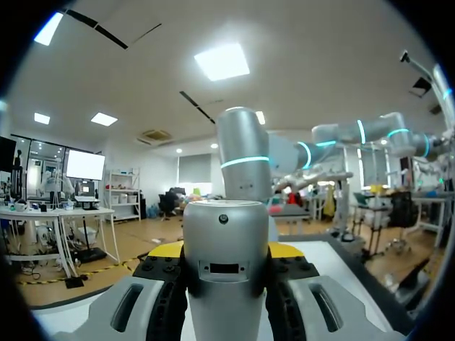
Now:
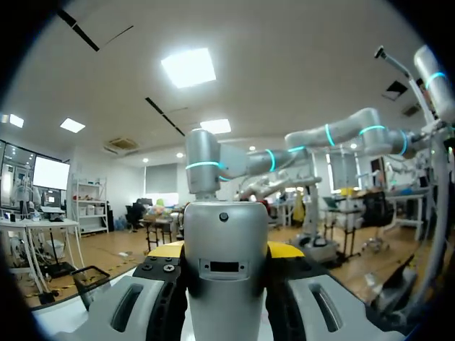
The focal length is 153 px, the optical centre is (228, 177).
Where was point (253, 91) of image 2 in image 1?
[286, 84]
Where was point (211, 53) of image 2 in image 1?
[243, 48]
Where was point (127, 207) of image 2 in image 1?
[160, 196]
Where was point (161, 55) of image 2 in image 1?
[193, 51]
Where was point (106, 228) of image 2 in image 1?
[138, 216]
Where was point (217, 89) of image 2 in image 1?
[251, 83]
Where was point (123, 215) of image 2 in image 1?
[155, 203]
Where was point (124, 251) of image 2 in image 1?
[156, 238]
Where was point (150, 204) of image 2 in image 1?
[183, 193]
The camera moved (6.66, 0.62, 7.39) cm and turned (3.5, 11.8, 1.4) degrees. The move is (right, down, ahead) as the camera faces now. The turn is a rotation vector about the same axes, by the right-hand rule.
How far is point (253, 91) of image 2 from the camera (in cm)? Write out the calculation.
Same point in image 1: (286, 84)
Lens distortion: too large to triangulate
Depth by eye ≈ 217.6 cm
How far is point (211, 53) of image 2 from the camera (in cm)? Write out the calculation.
Same point in image 1: (243, 48)
Lens distortion: too large to triangulate
Depth by eye ≈ 137.3 cm
